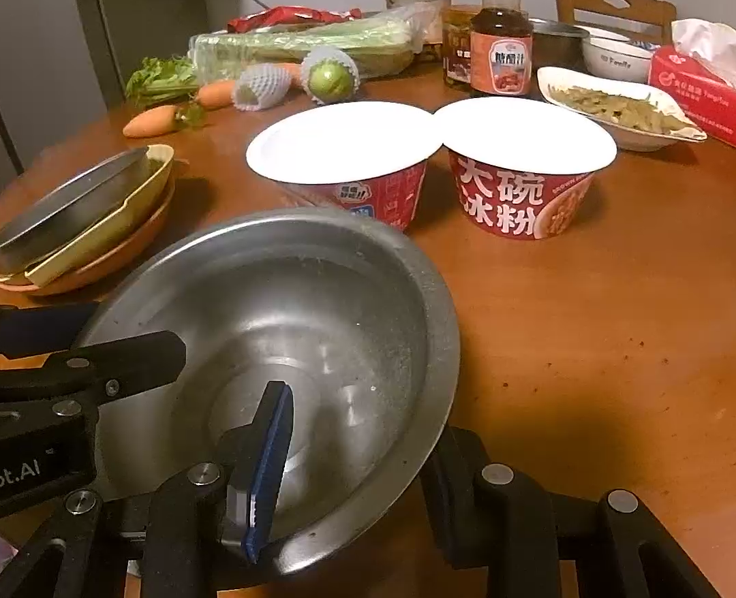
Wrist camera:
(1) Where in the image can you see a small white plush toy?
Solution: No small white plush toy in this image
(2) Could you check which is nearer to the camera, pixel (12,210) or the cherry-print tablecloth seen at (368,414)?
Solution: Not visible
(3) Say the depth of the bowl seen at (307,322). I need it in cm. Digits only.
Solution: 17.2
